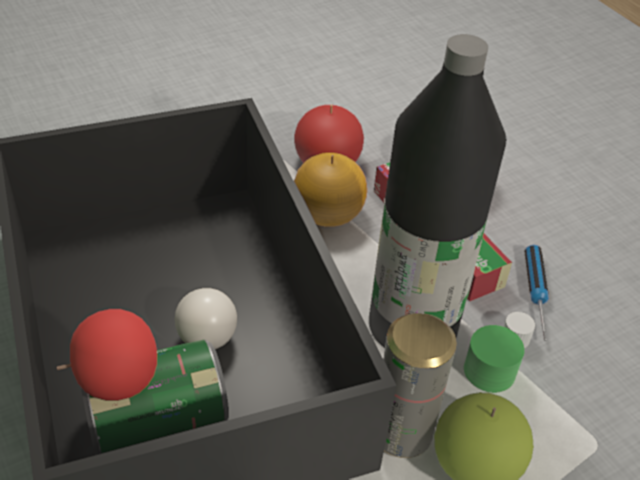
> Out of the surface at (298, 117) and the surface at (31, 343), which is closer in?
It's the surface at (31, 343).
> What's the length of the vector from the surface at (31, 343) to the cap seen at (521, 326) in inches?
It comes to 17.3 inches.
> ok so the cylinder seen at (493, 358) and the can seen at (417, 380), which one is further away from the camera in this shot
I think the cylinder.
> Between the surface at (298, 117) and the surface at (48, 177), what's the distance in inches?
I get 13.2 inches.
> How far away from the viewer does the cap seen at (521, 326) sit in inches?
Its depth is about 31.6 inches.
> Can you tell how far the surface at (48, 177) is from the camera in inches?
About 33.5 inches from the camera.
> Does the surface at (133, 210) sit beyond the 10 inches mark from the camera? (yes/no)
Yes.
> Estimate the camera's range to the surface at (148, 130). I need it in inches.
33.6 inches.
